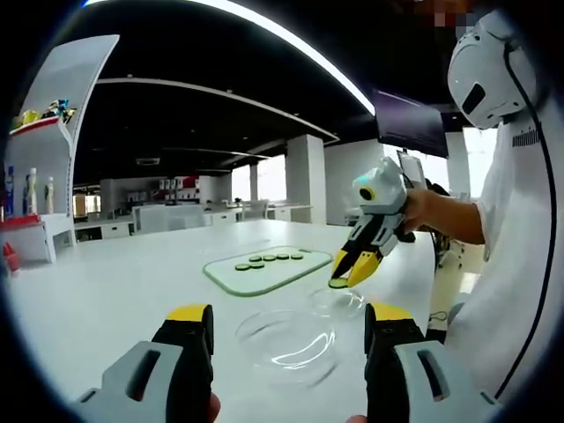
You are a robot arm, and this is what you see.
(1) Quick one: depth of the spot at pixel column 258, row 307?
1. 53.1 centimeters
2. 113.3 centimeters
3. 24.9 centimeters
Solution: 3.
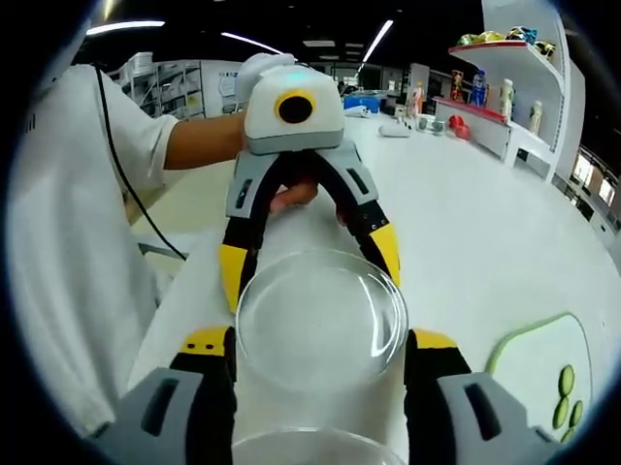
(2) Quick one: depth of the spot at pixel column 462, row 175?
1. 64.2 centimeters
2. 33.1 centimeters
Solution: 2.
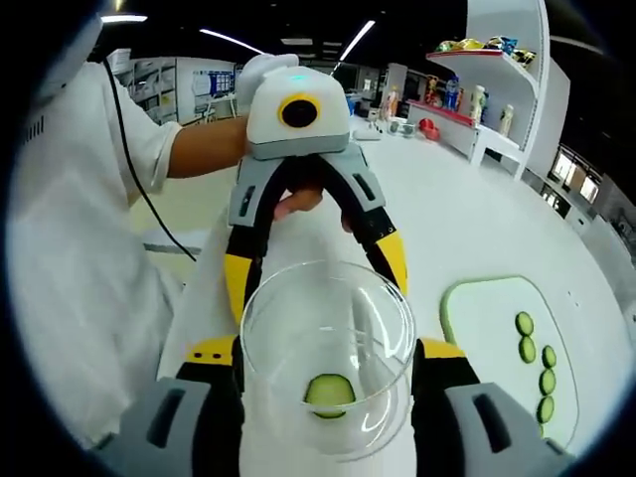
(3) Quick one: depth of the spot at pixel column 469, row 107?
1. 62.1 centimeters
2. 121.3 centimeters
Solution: 1.
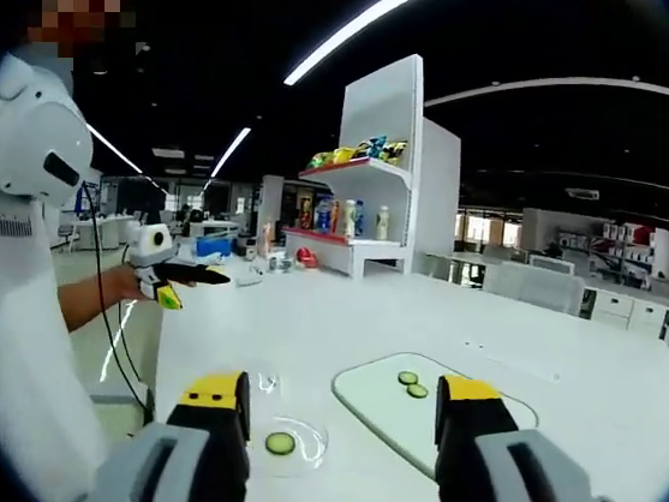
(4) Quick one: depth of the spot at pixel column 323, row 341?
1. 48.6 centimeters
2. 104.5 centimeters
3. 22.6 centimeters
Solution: 1.
